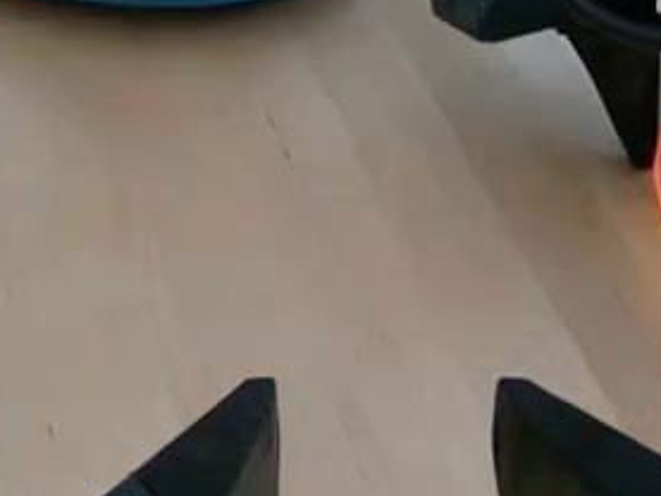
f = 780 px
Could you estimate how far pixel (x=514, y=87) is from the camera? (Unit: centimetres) 33.9 cm.
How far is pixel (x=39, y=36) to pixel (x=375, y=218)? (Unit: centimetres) 13.7 cm.
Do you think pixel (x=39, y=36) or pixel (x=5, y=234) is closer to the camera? Pixel (x=5, y=234).
